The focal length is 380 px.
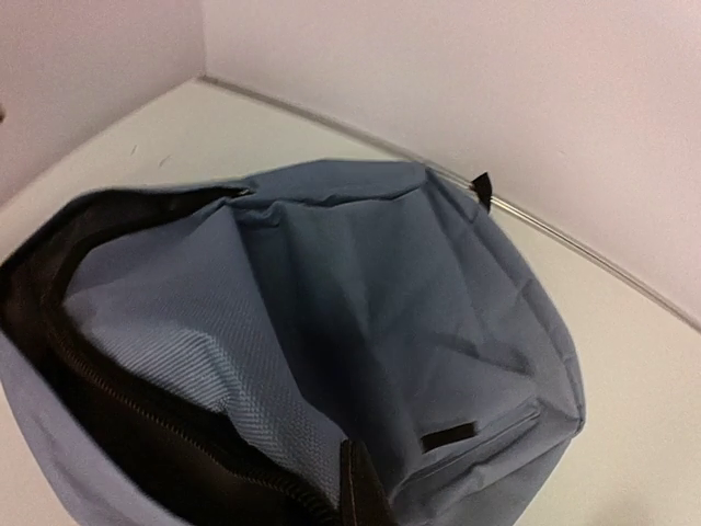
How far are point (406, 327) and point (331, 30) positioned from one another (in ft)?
1.381

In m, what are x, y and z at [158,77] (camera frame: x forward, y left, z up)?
(0.543, 0.317, 0.321)

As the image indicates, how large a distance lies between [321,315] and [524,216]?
0.335 metres

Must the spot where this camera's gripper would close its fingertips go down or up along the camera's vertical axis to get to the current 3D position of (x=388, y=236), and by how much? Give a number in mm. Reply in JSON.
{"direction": "up", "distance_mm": 75}

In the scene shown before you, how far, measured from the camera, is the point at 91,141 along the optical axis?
46.2 centimetres

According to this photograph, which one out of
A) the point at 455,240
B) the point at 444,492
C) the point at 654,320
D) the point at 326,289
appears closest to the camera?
the point at 444,492

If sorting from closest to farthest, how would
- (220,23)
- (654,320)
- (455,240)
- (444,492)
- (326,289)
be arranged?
(444,492) < (326,289) < (455,240) < (654,320) < (220,23)

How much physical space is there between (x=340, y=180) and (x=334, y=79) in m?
0.250

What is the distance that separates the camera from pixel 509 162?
461 millimetres

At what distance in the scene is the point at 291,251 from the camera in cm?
30.9

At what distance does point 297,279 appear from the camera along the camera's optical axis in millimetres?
296

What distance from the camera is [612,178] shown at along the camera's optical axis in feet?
1.267

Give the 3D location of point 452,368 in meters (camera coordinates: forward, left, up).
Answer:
(0.263, -0.081, -0.077)

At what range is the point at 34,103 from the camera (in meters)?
0.362

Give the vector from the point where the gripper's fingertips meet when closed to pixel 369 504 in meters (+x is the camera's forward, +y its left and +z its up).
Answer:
(-0.031, -0.003, 0.004)

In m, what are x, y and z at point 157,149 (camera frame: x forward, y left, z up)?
(0.459, 0.254, 0.156)

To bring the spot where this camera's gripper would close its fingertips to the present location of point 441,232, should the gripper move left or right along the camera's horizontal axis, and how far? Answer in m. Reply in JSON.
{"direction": "right", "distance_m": 0.088}

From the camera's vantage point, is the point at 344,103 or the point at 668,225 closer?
the point at 668,225

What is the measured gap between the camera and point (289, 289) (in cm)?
29.2

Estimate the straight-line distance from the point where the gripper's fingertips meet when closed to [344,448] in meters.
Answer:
0.011

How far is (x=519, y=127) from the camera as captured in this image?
0.422 meters

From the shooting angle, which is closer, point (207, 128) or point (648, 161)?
point (648, 161)

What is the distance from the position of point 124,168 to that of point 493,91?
48.2 centimetres

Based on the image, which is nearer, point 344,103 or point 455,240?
point 455,240

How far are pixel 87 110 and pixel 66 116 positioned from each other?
3.7 centimetres

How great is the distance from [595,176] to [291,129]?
41.9 cm

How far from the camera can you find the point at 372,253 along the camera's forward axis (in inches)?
12.40
